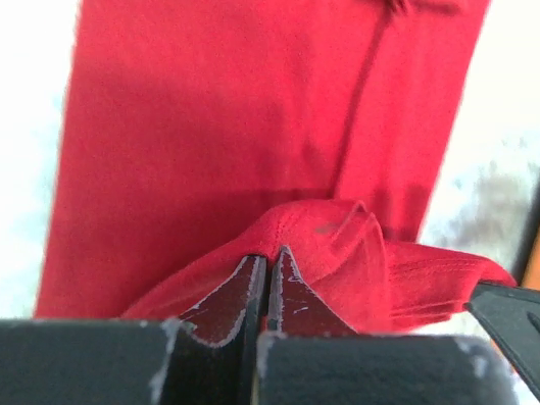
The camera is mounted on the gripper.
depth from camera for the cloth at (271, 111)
It's about 22 centimeters away.

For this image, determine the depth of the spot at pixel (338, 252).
Its depth is about 18 centimeters.

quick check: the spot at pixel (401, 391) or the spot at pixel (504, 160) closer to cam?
The spot at pixel (401, 391).

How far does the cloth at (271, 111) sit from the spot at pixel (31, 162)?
Somewhere around 12 centimeters.

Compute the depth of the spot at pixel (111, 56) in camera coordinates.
Estimated at 17 centimeters.

